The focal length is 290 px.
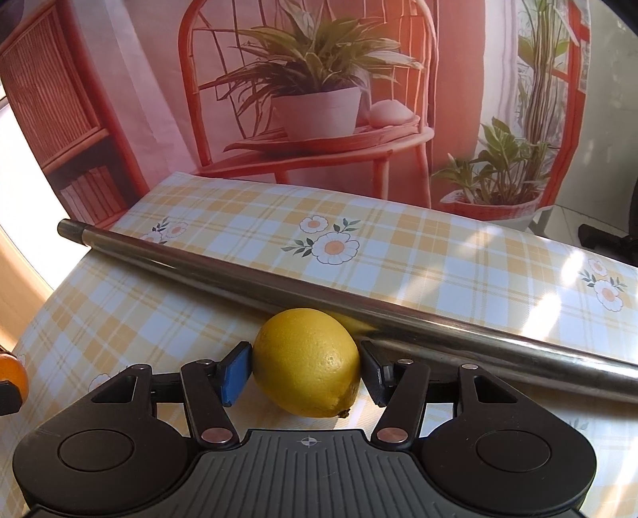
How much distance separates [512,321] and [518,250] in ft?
0.277

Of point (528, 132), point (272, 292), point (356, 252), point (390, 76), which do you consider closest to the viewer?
point (272, 292)

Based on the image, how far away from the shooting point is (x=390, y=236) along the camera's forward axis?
0.251 m

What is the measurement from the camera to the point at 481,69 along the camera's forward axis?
371mm

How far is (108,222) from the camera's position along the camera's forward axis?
48.0cm

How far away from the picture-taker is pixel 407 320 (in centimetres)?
16.1

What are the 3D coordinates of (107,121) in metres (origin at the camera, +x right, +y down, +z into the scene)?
(-0.319, -0.254, 0.352)

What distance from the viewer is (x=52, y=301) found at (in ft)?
0.894

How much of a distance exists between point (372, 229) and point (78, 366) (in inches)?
11.77

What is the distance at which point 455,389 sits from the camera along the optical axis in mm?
81

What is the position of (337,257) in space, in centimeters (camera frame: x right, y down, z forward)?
(2.7, -1.8, 24.3)

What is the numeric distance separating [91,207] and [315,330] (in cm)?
54.7

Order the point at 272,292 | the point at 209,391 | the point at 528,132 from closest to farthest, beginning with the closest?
the point at 209,391
the point at 272,292
the point at 528,132

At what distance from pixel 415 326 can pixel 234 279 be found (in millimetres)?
125

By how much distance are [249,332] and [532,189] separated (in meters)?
0.763

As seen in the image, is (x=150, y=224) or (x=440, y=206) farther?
(x=440, y=206)

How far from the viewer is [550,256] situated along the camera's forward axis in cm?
20.5

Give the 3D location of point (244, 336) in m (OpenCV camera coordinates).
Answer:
(-0.043, 0.041, 0.204)

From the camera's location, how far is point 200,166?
46.8cm

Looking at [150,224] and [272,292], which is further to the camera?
[150,224]

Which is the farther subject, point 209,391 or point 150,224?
point 150,224

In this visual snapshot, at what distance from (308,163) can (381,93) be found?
6.96 inches

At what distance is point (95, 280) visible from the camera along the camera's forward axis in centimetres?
27.9
